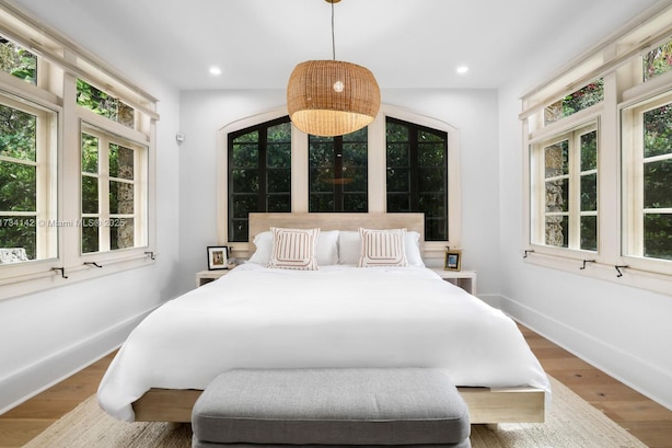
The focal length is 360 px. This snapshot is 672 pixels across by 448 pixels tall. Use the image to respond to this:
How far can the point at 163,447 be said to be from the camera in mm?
1639

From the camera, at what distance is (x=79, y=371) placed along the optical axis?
97.8 inches

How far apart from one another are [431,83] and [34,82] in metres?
3.44

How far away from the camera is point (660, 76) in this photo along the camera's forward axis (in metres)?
2.08

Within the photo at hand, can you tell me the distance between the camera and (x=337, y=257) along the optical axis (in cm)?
356

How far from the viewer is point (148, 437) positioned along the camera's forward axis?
5.61ft

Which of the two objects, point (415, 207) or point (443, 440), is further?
point (415, 207)

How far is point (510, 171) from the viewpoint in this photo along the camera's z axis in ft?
12.5

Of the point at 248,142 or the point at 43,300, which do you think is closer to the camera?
the point at 43,300

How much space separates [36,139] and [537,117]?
158 inches

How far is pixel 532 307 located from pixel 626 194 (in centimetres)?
145

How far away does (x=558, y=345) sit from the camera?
2.95 meters

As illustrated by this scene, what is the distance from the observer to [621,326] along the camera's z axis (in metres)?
2.36

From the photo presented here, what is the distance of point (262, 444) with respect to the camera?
4.14 ft

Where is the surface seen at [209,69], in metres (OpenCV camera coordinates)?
(-1.25, -1.52, 3.54)

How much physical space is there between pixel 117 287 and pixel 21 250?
946 mm

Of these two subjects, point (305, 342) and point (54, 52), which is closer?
point (305, 342)

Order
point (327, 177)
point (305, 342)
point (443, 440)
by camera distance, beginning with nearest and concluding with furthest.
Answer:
1. point (443, 440)
2. point (305, 342)
3. point (327, 177)

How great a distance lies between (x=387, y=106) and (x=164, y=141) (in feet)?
7.99

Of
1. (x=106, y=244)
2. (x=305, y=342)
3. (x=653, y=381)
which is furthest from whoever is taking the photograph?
(x=106, y=244)

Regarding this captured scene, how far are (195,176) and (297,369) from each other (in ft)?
10.2

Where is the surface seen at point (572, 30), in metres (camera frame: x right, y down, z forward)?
(1.82, -1.49, 2.77)

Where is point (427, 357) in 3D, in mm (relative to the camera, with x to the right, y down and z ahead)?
(416, 608, 1638)
